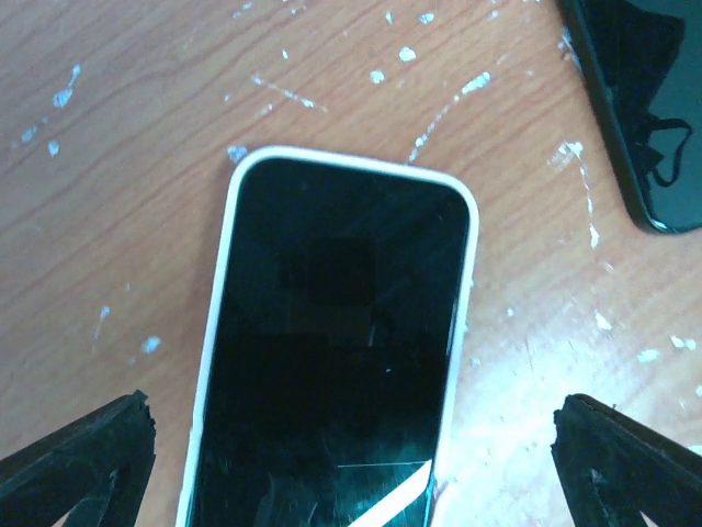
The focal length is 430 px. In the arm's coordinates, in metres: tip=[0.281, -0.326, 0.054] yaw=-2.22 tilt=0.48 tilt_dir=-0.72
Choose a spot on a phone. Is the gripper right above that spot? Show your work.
Phone: at (330, 365)
Spot straight below the gripper: (349, 386)
Offset right in the image ≈ -0.006 m
Offset up in the image ≈ 0.006 m
Image right, in the arm's axes = (cos(yaw), sin(yaw)) = (cos(-2.22), sin(-2.22)) = (-0.605, -0.797)
Image up, in the arm's axes = (-sin(yaw), cos(yaw)) = (0.797, -0.605)
Move = offset right · image right + offset up · image up = -0.006 · (-0.605, -0.797) + 0.006 · (0.797, -0.605) = (0.008, 0.001) m
Target = tip + move = (0.281, -0.326) + (0.008, 0.001) = (0.289, -0.325) m
Distance to move = √(0.008² + 0.001²) = 0.008 m
Lined up (within 0.02 m)? 0.008 < 0.02, so yes
